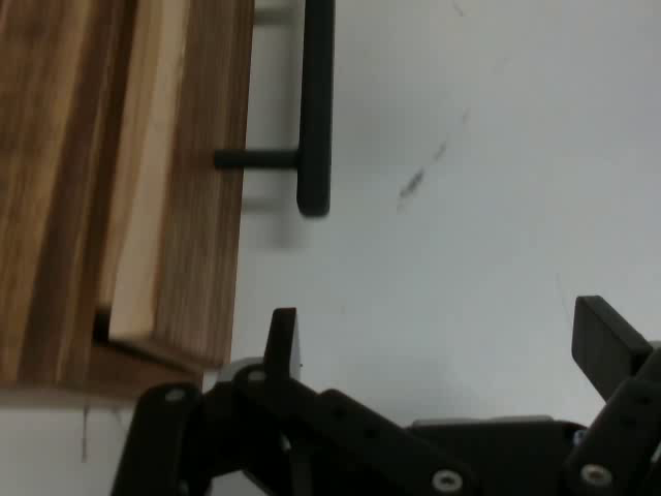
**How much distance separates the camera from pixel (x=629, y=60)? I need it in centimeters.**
about 35cm

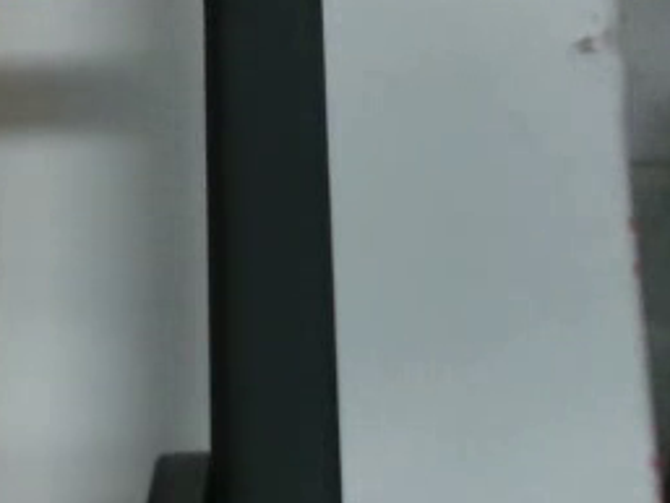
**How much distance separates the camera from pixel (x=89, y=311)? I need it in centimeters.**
about 25cm

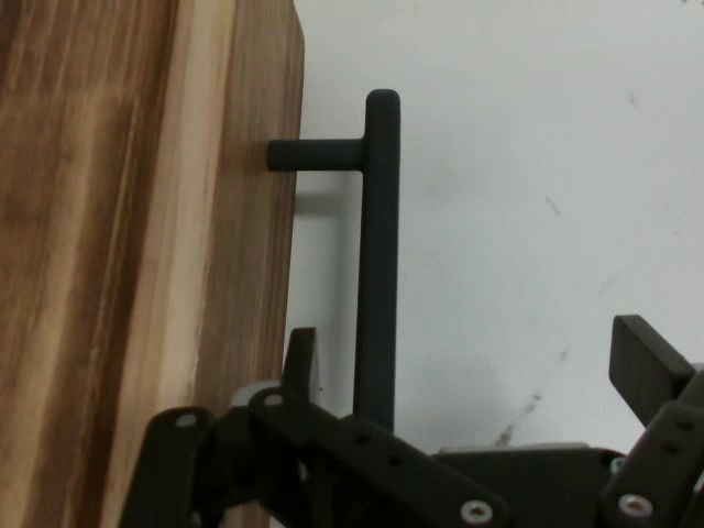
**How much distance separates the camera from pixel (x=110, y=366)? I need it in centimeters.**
about 19cm

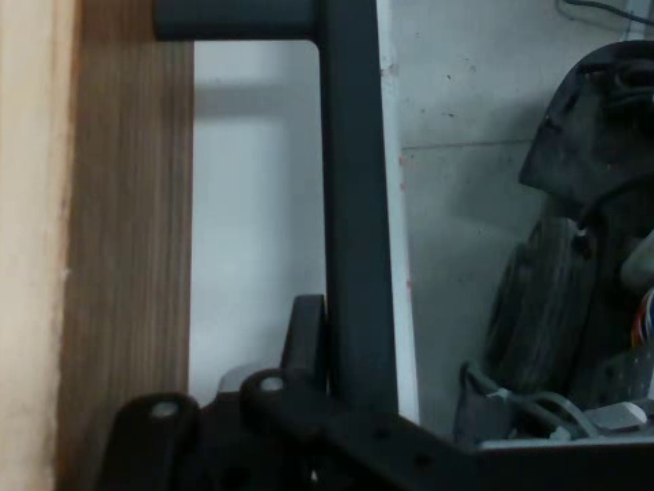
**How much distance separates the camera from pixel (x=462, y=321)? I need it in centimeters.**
about 77cm

